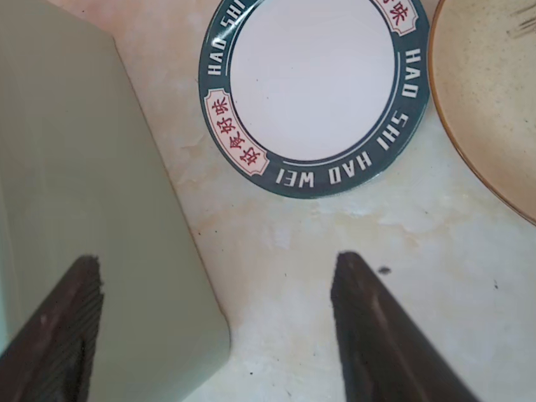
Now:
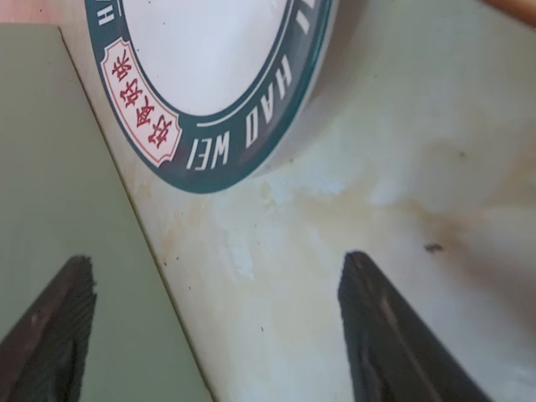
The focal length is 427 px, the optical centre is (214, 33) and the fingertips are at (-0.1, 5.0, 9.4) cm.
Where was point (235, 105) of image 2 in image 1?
[320, 161]
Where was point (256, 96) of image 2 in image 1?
[338, 162]
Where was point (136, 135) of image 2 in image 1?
[230, 152]
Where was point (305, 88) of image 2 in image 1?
[379, 171]
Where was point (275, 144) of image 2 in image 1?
[349, 187]
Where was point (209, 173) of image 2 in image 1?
[293, 189]
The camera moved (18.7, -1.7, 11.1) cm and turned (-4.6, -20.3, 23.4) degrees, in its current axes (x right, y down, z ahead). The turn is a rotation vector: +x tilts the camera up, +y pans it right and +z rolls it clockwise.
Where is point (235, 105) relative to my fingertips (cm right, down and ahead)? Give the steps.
In image 1: (320, 161)
Lens distortion: small
Corrected for the turn = (320, 161) rotated by (4.6, 20.3, -23.4) degrees = (543, 50)
Shift in x = 543 - 235 = 308 px
Pixels from centre = 543 - 214 = 329 px
Depth = (focal length * move right - pixels from centre * move ahead) / shift = (427 * 18.7 - 329 * 11.1) / 308 = (7984.9 - 3651.9) / 308 = 4333 / 308 = 14.1 cm
Right of the camera ≈ 0.7 cm
Down from the camera ≈ 2.2 cm
From the fingertips = (right, down, depth) - fingertips = (0.7, 2.2, 14.1) - (-0.1, 5.0, 9.4) = (0.8, -2.8, 4.7) cm
Is that point where the fingertips would close? no
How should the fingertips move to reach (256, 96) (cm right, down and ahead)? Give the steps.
In image 1: (338, 162)
Lens distortion: small
Corrected for the turn = (338, 162) rotated by (4.6, 20.3, -23.4) degrees = (568, 44)
Shift in x = 568 - 256 = 312 px
Pixels from centre = 568 - 214 = 354 px
Depth = (focal length * move right - pixels from centre * move ahead) / shift = (427 * 18.7 - 354 * 11.1) / 312 = (7984.9 - 3929.4) / 312 = 4055.5 / 312 = 13.0 cm
Right of the camera = (x - centre x) * depth / focal length = (256 - 214) * 13.0 / 427 = 1.3 cm
Down from the camera = (y - centre y) * depth / focal length = (96 - 33) * 13.0 / 427 = 1.9 cm
From the fingertips = (right, down, depth) - fingertips = (1.3, 1.9, 13.0) - (-0.1, 5.0, 9.4) = (1.4, -3.1, 3.6) cm
Is that point where the fingertips would close? no
